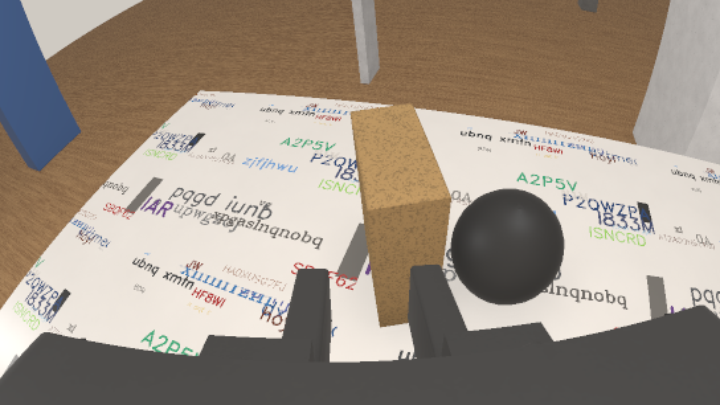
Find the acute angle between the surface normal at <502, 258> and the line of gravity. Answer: 51 degrees
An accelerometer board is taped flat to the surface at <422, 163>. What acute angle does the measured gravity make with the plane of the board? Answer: 90 degrees
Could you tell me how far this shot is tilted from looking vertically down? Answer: 44 degrees
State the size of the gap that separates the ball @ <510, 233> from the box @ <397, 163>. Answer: 1.3 centimetres
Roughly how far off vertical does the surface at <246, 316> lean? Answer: 90 degrees
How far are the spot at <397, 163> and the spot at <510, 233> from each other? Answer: 6.9 centimetres
